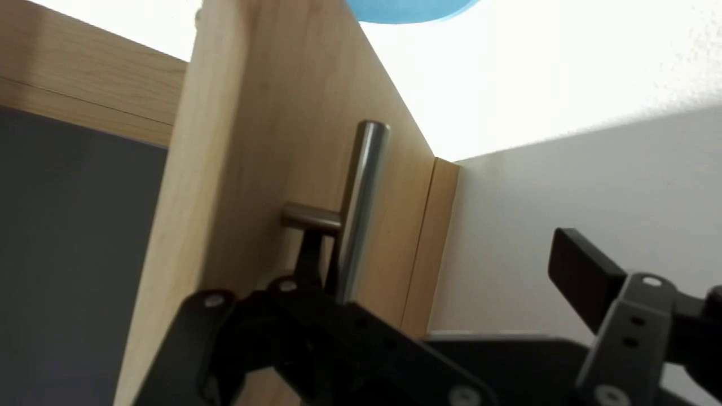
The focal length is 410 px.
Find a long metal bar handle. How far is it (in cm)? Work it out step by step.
Pixel: (372, 131)
Edges: (341, 208), (371, 214)
Span in the image = sqrt((371 - 341)**2 + (214 - 208)**2) = 31 px
Actual span ~ 1.1 cm
Distance from the camera = focal length * actual span / span in the image = 410 * 1.1 / 31 = 14.5 cm
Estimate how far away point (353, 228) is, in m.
0.145
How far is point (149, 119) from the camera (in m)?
0.297
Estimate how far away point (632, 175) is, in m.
0.400
